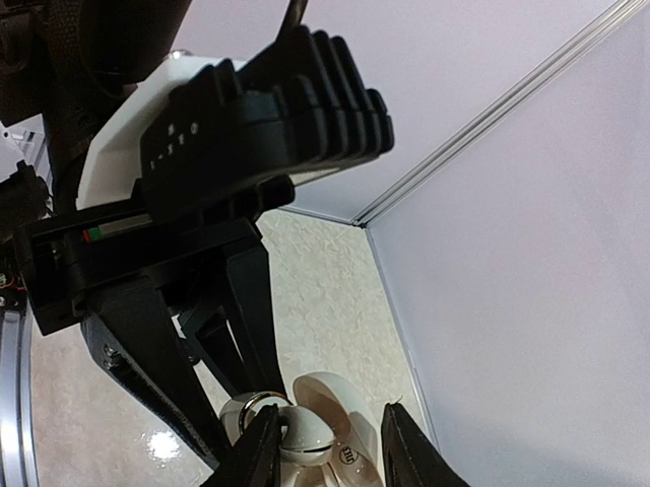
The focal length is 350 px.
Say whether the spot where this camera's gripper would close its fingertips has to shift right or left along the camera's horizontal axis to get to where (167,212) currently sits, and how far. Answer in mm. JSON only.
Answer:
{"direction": "left", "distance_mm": 35}

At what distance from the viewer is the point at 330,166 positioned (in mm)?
61

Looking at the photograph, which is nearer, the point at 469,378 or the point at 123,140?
the point at 123,140

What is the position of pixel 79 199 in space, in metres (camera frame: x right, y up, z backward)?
(-0.077, 0.013, -0.089)

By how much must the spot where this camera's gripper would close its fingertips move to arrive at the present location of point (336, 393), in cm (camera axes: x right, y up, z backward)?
(0.2, 0.5, -0.8)

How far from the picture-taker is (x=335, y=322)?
0.66 meters

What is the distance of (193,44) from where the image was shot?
417 mm

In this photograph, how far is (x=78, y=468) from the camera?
0.891 feet

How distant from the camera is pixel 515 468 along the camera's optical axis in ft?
1.69

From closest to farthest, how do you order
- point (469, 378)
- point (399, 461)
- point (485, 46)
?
point (399, 461) < point (485, 46) < point (469, 378)

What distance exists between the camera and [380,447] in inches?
3.88

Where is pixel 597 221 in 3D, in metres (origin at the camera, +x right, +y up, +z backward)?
(0.490, 0.037, -0.493)

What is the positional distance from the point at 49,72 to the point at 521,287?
72.3cm

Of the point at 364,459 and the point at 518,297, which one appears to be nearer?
the point at 364,459

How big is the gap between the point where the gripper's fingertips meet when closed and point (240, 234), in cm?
7.1

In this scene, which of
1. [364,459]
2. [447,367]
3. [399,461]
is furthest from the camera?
[447,367]

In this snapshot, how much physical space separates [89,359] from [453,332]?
668 millimetres

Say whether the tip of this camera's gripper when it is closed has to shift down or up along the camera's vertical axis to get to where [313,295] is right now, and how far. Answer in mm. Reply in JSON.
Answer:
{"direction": "down", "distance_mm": 52}

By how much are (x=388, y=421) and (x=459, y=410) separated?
0.69 meters

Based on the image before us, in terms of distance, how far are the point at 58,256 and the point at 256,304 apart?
7.0 cm

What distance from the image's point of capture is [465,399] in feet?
2.10

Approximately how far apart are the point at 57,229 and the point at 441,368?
0.76 meters

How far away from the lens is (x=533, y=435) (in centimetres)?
50.8

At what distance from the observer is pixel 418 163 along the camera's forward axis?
797 millimetres

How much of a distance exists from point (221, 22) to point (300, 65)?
47.2 cm

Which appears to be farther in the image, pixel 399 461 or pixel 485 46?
pixel 485 46

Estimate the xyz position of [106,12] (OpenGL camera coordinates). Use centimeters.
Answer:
(-7.8, 8.1, -8.6)
